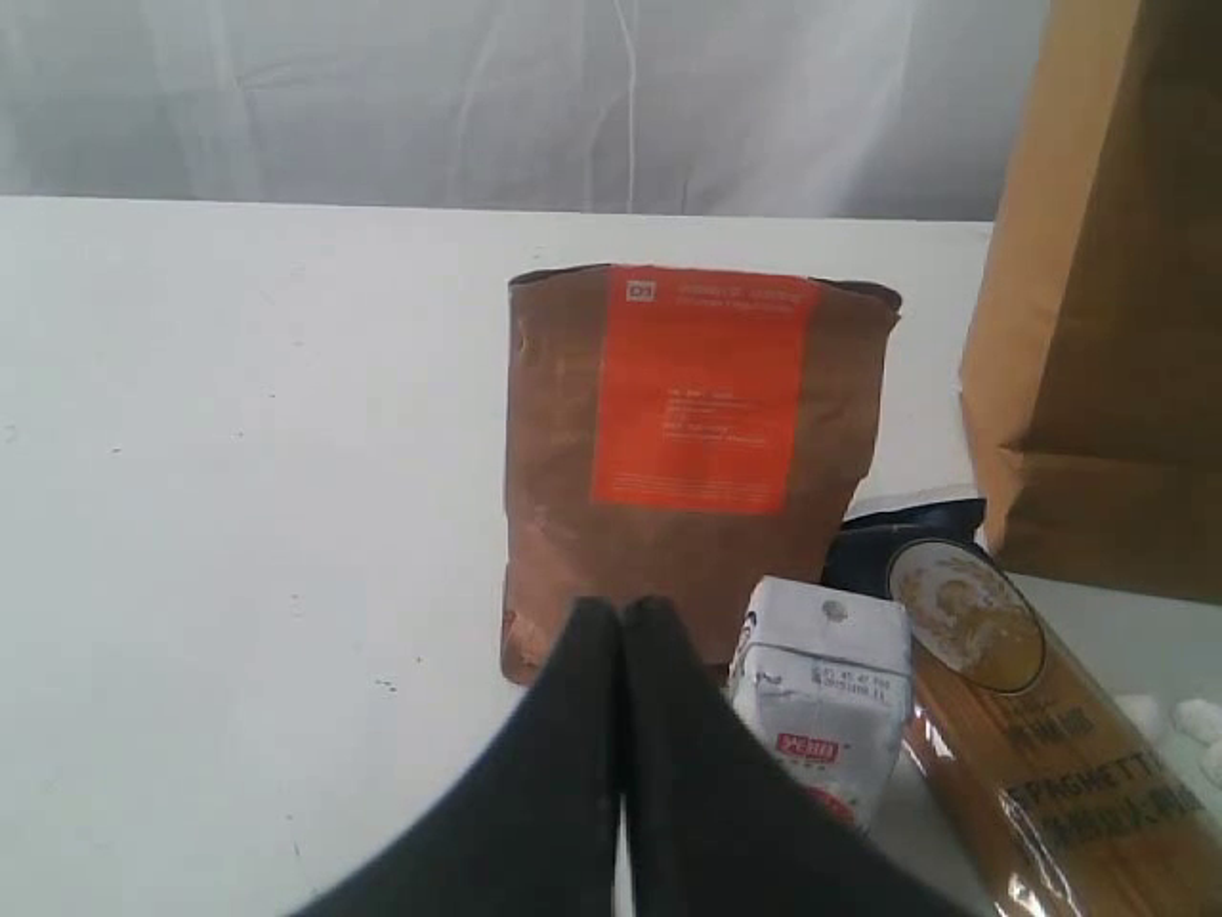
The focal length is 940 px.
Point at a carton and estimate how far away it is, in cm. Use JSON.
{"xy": [821, 696], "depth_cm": 25.2}
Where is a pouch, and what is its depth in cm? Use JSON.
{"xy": [694, 449], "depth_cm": 31.0}
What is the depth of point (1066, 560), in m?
0.430
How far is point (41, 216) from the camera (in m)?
0.693
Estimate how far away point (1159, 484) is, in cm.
39.9
